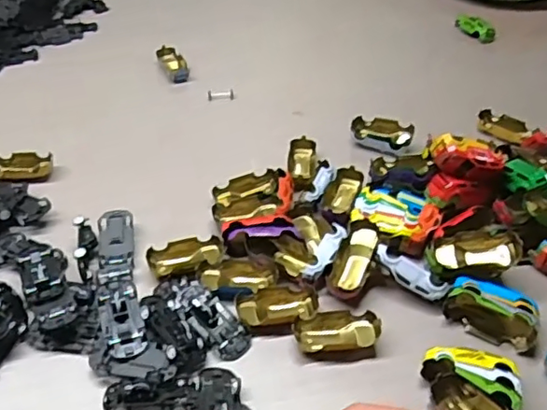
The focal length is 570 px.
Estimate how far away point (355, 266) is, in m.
0.471
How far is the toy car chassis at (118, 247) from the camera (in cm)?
49.8
